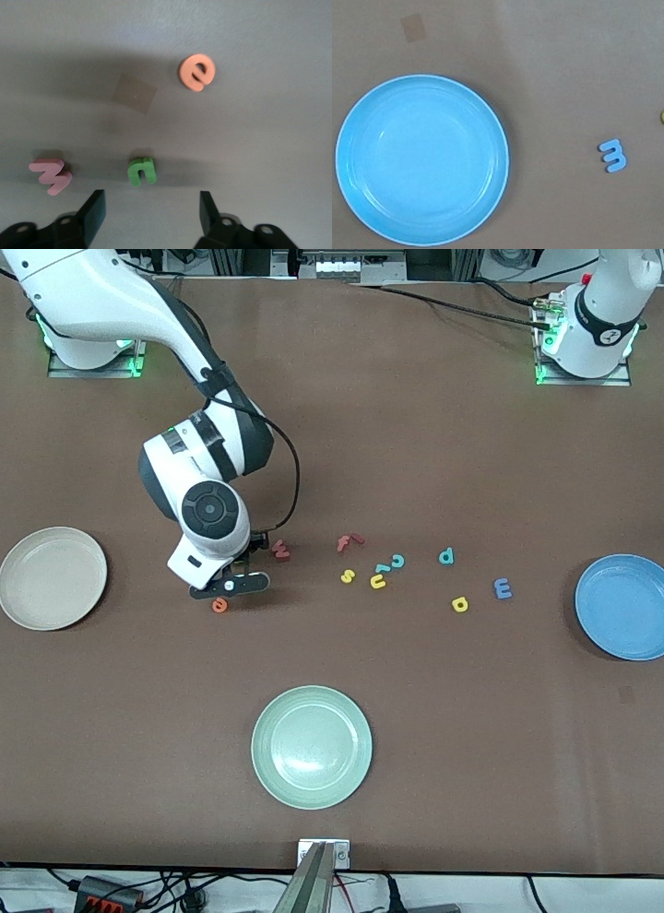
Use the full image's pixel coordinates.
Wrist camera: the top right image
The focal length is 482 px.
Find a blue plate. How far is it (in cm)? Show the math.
Pixel: (423, 159)
Endpoints: (335, 160), (509, 160)
Size in the image = 509 - 335 = 174 px
Actual size: about 20.0 cm
Distance = focal length * actual size / size in the image = 482 * 20.0 / 174 = 55.4 cm
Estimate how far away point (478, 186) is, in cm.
56.9
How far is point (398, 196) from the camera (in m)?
0.572
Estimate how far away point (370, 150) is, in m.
0.566
